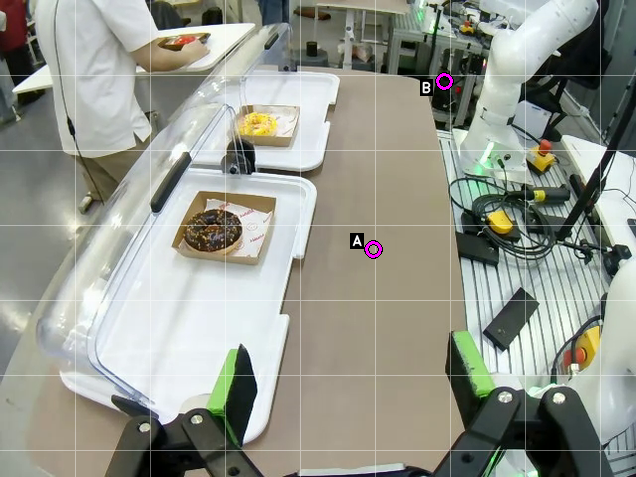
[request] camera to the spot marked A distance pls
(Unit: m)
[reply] 0.57
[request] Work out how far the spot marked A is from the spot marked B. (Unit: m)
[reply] 2.56
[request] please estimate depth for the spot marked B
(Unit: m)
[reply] 2.57
